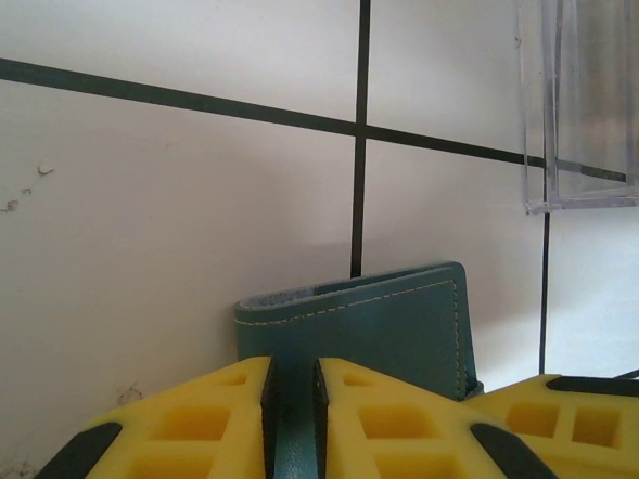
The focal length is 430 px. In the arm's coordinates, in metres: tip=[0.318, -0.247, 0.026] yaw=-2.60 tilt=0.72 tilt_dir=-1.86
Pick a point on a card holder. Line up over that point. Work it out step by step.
Card holder: at (380, 322)
Going straight down, the gripper lands at: (294, 376)
Error right in the picture ≈ 0.026 m
Error up in the picture ≈ 0.008 m
Picture right, in the arm's axes = (cos(yaw), sin(yaw)) = (cos(-2.60), sin(-2.60)) = (-0.857, -0.516)
Picture up, in the arm's axes = (-sin(yaw), cos(yaw)) = (0.516, -0.857)
Move = error right × picture right + error up × picture up = 0.026 × (-0.857, -0.516) + 0.008 × (0.516, -0.857) = (-0.018, -0.020) m
Target = tip + move = (0.318, -0.247) + (-0.018, -0.020) = (0.300, -0.267) m
Distance to move = √((-0.018)² + (-0.020)²) = 0.027 m
Lined up before moving (within 0.02 m)? 0.027 ≥ 0.02, so no
